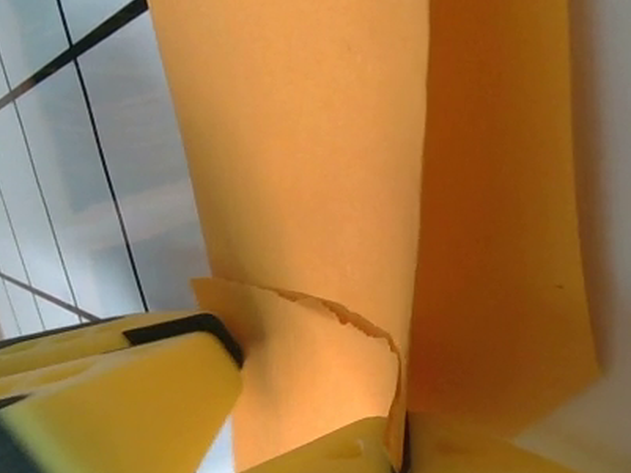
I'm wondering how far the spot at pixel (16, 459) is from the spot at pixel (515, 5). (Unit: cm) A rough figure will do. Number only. 10
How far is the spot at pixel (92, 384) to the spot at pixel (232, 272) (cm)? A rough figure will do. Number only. 4
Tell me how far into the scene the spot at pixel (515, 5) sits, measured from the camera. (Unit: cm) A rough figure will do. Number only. 7
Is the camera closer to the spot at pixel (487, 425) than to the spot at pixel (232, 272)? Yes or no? yes
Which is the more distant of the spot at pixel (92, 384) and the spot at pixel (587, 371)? spot at pixel (92, 384)
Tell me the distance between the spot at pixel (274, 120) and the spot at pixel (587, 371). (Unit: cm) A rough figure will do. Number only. 7
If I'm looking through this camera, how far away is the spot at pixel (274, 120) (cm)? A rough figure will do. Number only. 11
